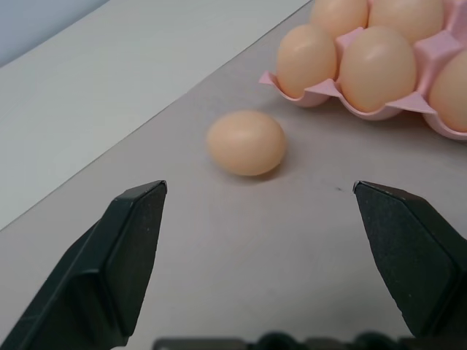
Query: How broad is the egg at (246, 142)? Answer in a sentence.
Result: The egg at (246, 142) has a width of 5 cm.
